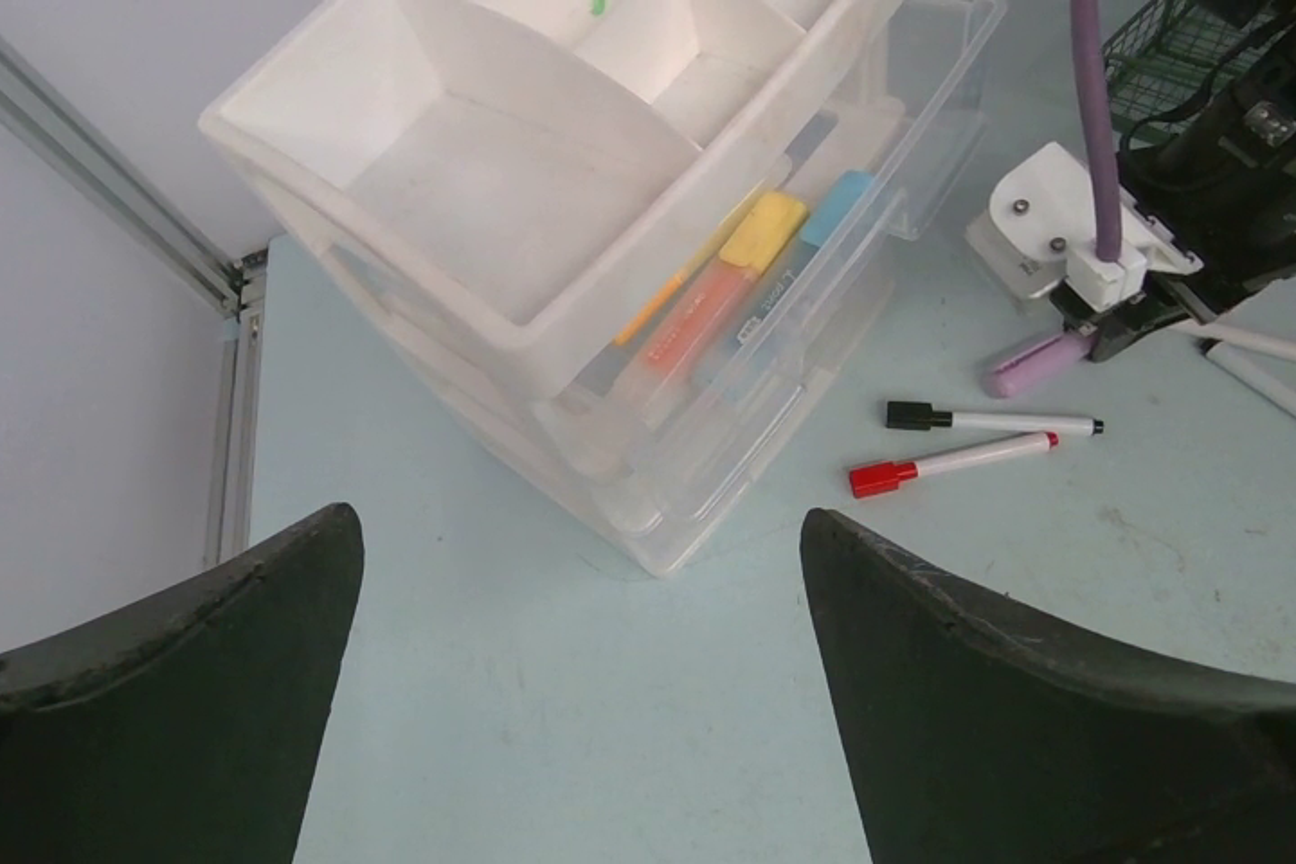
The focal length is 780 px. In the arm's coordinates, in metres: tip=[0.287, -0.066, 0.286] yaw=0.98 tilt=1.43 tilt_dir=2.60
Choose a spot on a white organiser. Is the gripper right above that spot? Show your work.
White organiser: pixel (503, 152)
Spot straight below the gripper: (749, 749)
Gap right in the picture ≈ -0.054 m
Gap up in the picture ≈ 0.205 m
Picture right, in the arm's axes = (cos(yaw), sin(yaw)) = (cos(0.98), sin(0.98)) = (0.557, 0.830)
Picture up, in the arm's axes = (-sin(yaw), cos(yaw)) = (-0.830, 0.557)
Move = gap right · picture right + gap up · picture up = -0.054 · (0.557, 0.830) + 0.205 · (-0.830, 0.557) = (-0.200, 0.069) m
Goal = tip + move = (0.287, -0.066) + (-0.200, 0.069) = (0.087, 0.003) m
Distance to move = √((-0.200)² + 0.069²) = 0.212 m
Lined up (within 0.02 m)? 0.212 ≥ 0.02, so no
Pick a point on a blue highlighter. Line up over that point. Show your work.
Blue highlighter: pixel (852, 188)
Spot straight below the gripper: (749, 749)
Gap right in the picture ≈ 0.083 m
Gap up in the picture ≈ 0.196 m
Picture right, in the arm's axes = (cos(yaw), sin(yaw)) = (cos(0.98), sin(0.98)) = (0.557, 0.830)
Picture up, in the arm's axes = (-sin(yaw), cos(yaw)) = (-0.830, 0.557)
Move = gap right · picture right + gap up · picture up = 0.083 · (0.557, 0.830) + 0.196 · (-0.830, 0.557) = (-0.116, 0.178) m
Goal = tip + move = (0.287, -0.066) + (-0.116, 0.178) = (0.171, 0.112) m
Distance to move = √((-0.116)² + 0.178²) = 0.212 m
Lined up before moving (within 0.02 m)? 0.212 ≥ 0.02, so no
